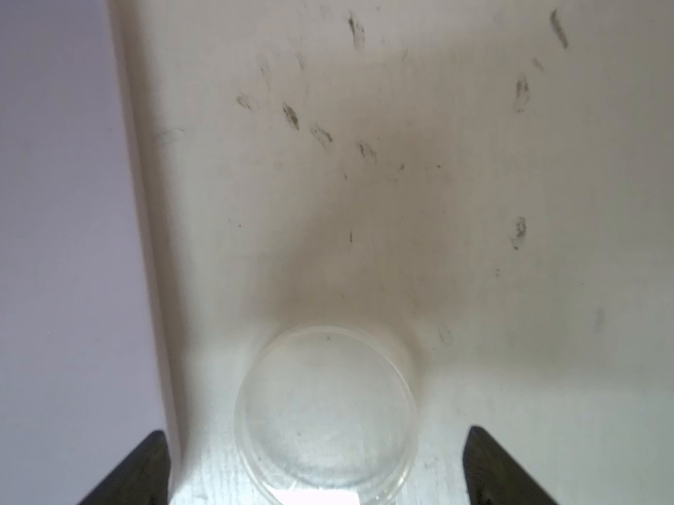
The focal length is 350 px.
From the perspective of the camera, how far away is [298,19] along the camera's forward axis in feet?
0.43

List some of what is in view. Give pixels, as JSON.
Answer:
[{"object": "clear lid", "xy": [329, 380]}]

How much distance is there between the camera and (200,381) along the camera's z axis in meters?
0.13

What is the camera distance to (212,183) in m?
0.13

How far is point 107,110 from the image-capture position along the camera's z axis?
131mm

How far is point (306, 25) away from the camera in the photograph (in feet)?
0.43

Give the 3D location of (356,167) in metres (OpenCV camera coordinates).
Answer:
(0.007, -0.030, 0.132)

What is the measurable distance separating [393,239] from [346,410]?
2.49 inches

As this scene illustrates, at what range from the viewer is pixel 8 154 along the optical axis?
0.13m

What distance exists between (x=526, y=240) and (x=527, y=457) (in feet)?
0.24

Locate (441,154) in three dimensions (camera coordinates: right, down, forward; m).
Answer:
(0.038, -0.033, 0.132)

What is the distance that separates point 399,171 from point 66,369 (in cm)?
14.8

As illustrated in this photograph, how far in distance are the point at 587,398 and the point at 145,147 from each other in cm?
18.6

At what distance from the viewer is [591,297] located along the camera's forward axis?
0.13m

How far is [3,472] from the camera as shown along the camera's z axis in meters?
0.13
